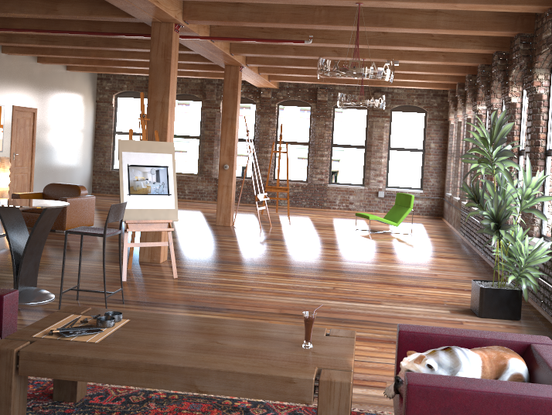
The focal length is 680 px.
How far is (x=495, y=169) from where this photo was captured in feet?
22.1

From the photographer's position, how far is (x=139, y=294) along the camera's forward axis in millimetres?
7097

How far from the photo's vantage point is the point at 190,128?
60.1ft

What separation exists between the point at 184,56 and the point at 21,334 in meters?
10.2

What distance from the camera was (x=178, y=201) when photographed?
1802cm

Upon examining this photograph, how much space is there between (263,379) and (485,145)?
4346 millimetres

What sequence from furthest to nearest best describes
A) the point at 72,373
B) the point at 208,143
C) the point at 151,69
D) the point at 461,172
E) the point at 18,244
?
1. the point at 208,143
2. the point at 461,172
3. the point at 151,69
4. the point at 18,244
5. the point at 72,373

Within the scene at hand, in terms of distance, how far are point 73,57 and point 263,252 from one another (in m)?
6.26

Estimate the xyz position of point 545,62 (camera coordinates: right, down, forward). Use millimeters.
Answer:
(3150, -1692, 7840)

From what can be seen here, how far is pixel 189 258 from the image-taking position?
31.0ft

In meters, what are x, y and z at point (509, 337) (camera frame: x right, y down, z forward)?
(1.31, 0.73, 3.85)

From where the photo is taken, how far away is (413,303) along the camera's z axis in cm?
735

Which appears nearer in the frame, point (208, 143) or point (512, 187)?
point (512, 187)

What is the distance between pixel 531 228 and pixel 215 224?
6738mm

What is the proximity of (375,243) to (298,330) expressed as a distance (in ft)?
26.9

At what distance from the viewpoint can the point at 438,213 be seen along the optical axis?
57.2 feet

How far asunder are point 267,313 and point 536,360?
3.35 metres

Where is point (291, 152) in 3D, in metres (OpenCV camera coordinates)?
(0.42, -1.46, 17.98)

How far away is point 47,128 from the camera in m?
15.8

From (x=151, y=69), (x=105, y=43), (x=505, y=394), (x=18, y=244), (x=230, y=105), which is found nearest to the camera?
(x=505, y=394)

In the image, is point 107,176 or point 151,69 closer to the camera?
point 151,69

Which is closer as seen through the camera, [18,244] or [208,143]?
[18,244]

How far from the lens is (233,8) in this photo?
335 inches
